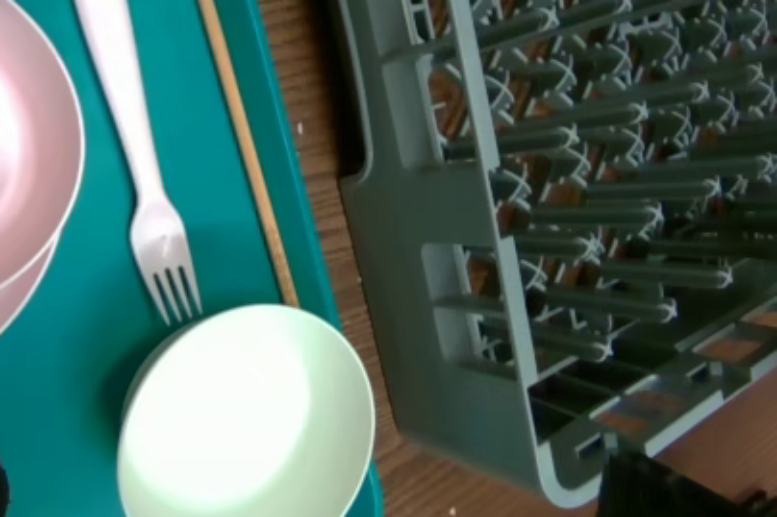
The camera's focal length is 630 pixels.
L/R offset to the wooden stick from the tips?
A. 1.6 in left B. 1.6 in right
A. 1.6 in left
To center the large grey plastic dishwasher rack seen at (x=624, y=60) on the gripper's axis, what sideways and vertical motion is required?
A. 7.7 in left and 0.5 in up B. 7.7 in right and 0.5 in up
B. 7.7 in right and 0.5 in up
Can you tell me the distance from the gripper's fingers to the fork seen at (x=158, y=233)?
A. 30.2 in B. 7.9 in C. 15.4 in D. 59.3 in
B. 7.9 in
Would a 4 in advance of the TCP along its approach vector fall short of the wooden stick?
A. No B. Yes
B. Yes
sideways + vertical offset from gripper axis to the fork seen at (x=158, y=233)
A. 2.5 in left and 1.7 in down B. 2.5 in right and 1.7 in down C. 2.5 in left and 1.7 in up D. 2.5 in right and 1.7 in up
A. 2.5 in left and 1.7 in down
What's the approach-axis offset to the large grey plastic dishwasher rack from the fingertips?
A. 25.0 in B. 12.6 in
B. 12.6 in
